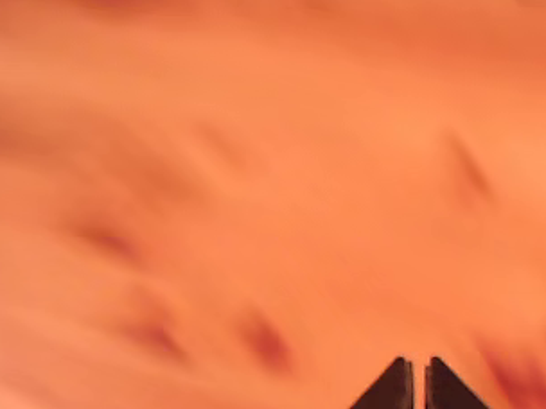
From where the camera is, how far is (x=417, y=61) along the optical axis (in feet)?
1.718

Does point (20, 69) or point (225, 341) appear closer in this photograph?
point (225, 341)

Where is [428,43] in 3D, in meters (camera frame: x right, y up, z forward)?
(0.102, 0.107, 0.532)

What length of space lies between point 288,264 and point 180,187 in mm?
94

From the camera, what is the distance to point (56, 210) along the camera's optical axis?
20.44 inches

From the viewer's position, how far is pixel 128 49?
1.969 ft

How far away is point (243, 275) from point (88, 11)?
284mm

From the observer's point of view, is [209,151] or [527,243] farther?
[209,151]

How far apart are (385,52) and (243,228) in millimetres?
158

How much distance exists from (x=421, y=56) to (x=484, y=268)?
171 millimetres

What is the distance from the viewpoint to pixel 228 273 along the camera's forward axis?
1.500ft

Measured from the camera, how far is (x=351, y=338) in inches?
16.23

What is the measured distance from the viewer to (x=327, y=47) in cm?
55.3

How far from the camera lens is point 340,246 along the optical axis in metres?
0.449

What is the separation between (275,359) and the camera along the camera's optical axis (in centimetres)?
41.6

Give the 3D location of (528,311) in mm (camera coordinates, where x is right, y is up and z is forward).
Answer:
(127, -54, 396)

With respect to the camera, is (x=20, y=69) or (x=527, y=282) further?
(x=20, y=69)

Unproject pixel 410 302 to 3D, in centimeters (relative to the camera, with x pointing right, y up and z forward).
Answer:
(7.0, -5.1, 41.6)

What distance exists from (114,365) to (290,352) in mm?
92

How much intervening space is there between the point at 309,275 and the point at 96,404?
124mm

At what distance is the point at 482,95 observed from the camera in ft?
1.616
